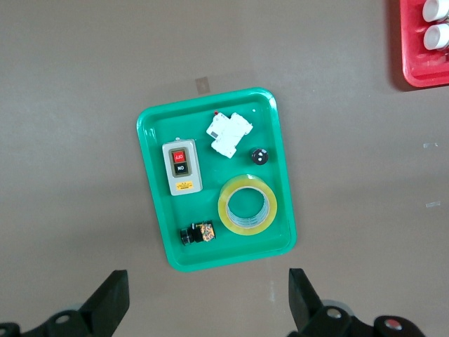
Of the two sideways gaps around the red tray at (424, 67), is the gap to the left border the smaller one?
no

Which would use up less space in a suitcase: the green tray at (186, 119) or the tape?
the tape

Would the tape take up more room on the table than the green tray at (186, 119)?
no

